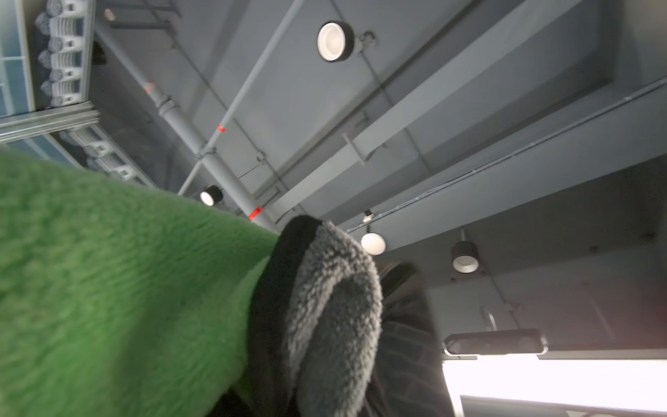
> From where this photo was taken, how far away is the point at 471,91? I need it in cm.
The depth is 171 centimetres.
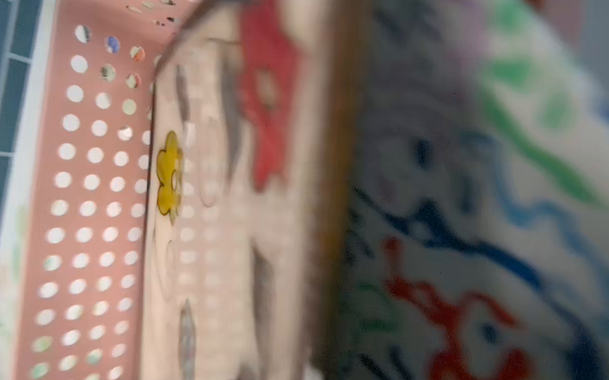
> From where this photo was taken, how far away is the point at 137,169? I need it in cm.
The depth is 22 centimetres.
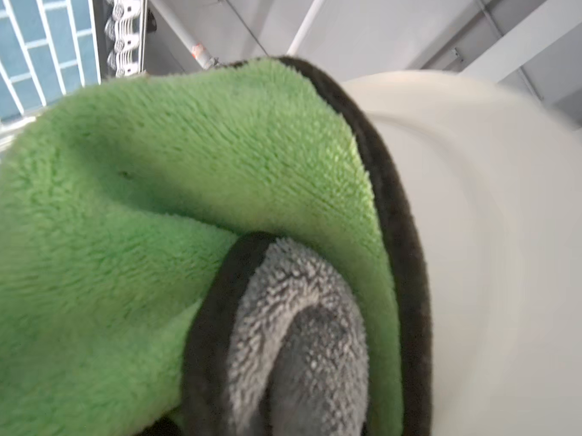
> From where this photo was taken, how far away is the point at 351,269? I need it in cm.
The depth is 6 centimetres.
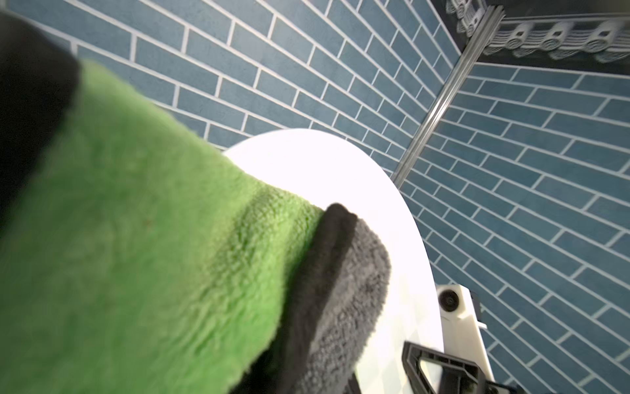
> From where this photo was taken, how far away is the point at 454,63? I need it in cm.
The depth is 66 centimetres.
